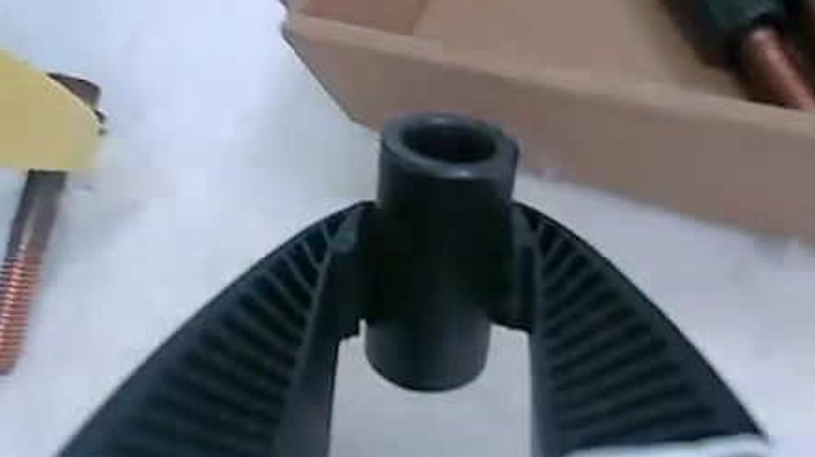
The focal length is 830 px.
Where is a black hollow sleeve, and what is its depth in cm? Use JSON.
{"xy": [443, 222], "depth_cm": 11.1}
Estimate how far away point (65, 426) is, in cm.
19.3
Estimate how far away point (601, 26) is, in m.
0.212
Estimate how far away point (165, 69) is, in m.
0.257
